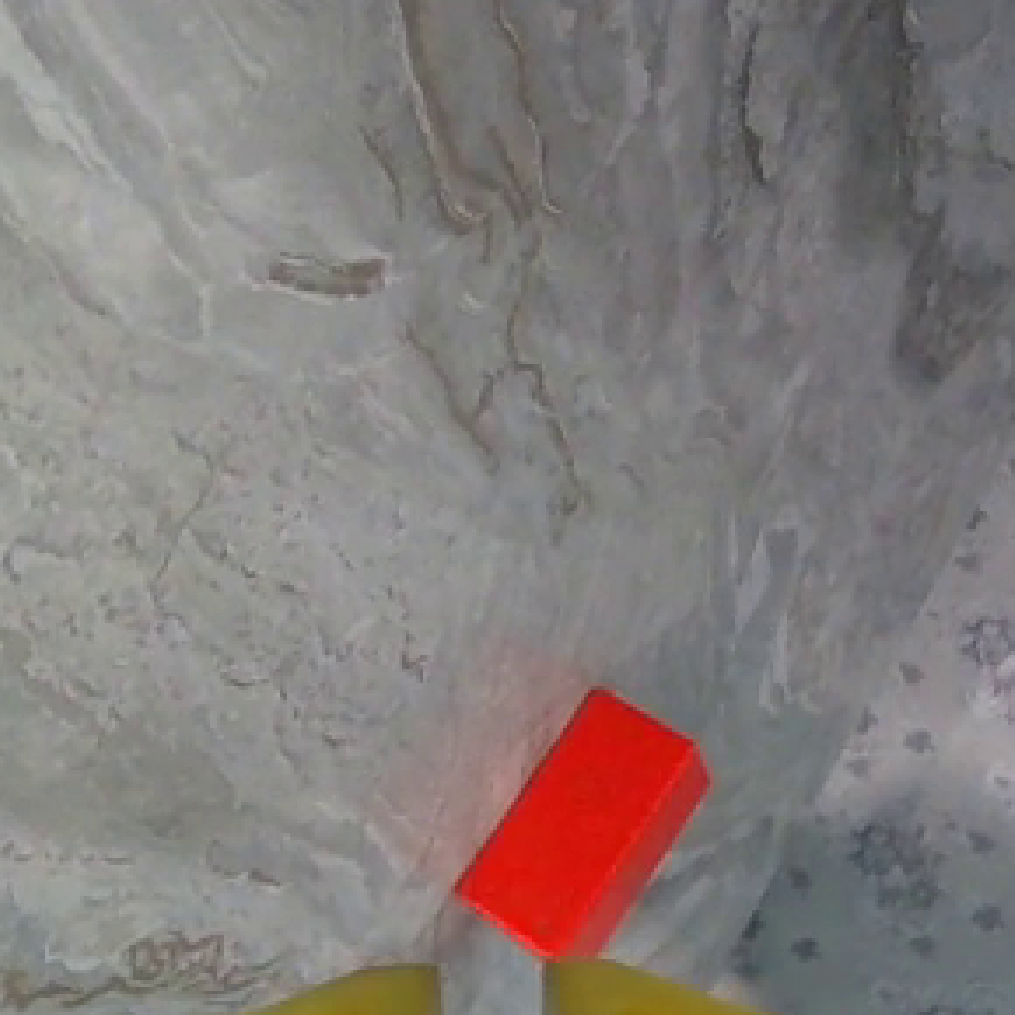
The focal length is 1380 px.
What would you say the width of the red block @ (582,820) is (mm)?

About 37 millimeters

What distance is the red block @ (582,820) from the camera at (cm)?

About 32.2 centimeters

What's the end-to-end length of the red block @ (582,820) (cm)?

About 6.0 centimeters

